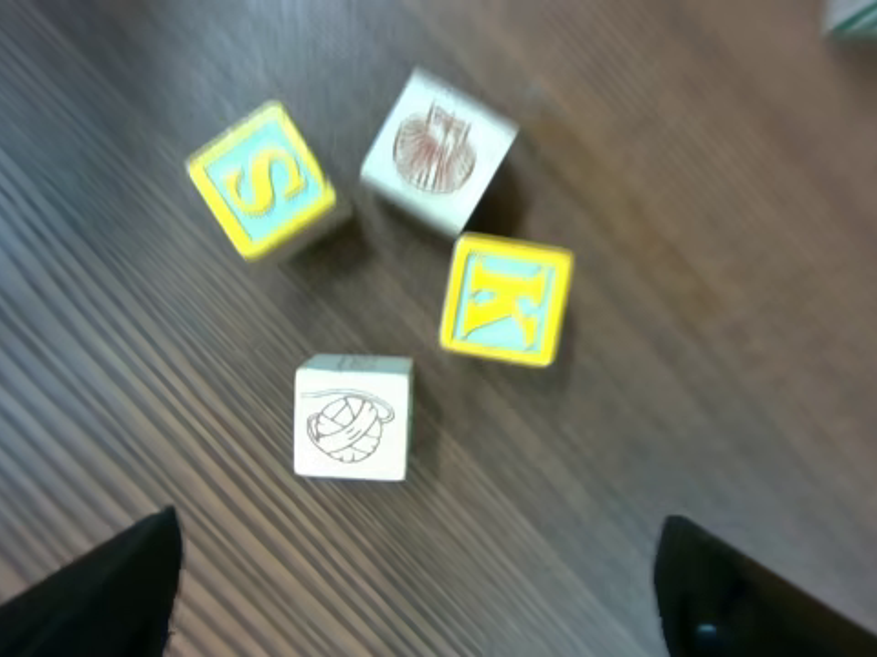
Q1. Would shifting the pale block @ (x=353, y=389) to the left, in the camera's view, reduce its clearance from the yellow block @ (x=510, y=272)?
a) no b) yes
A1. a) no

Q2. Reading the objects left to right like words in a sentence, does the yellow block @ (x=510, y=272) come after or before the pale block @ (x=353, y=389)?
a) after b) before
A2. a) after

